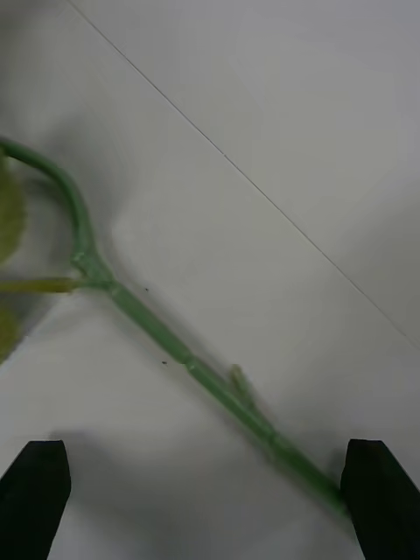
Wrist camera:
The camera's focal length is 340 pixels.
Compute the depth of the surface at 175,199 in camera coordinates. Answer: 103 millimeters, roughly.
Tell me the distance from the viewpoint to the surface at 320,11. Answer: Looks like 102 millimeters.
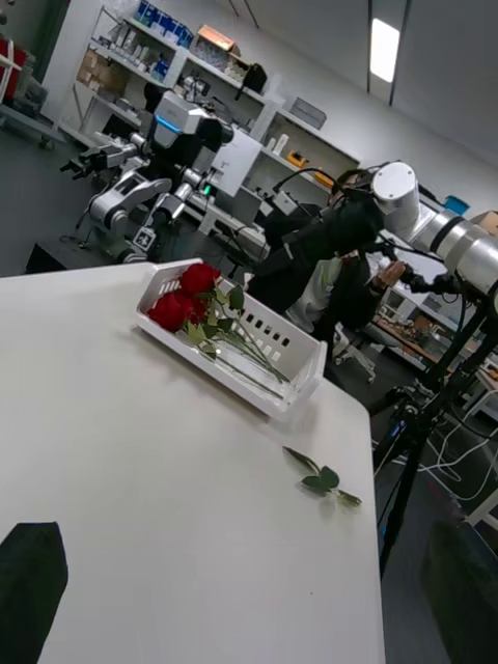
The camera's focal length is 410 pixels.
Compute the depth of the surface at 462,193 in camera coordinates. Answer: 4780 millimeters, roughly.
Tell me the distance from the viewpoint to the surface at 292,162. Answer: Looks like 4937 millimeters.
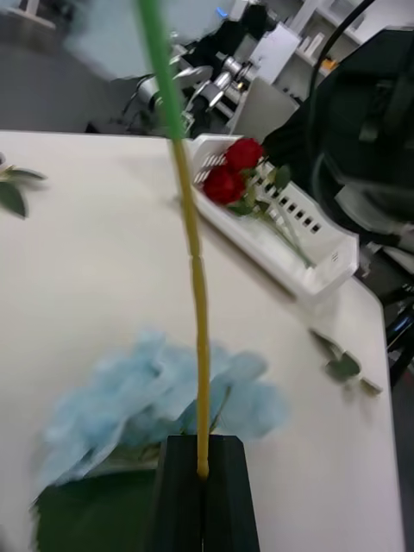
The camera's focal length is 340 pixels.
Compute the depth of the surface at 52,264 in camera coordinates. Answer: 360 millimeters, roughly.
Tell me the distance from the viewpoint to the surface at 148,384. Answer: Looks like 217 millimeters.
